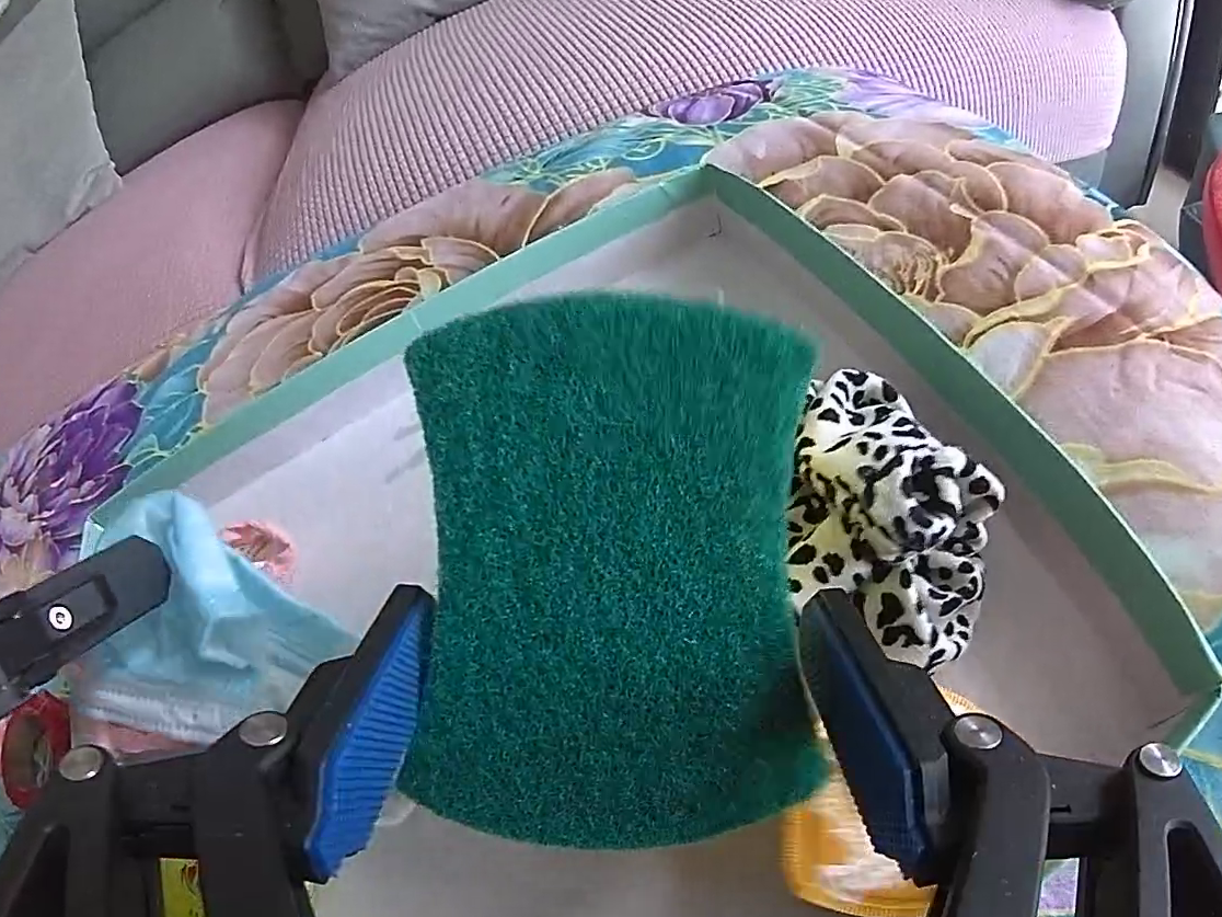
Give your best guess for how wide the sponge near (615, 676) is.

The physical width of the sponge near (615, 676) comes out to 5.8 cm.

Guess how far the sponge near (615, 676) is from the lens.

The picture puts the sponge near (615, 676) at a depth of 10.2 cm.

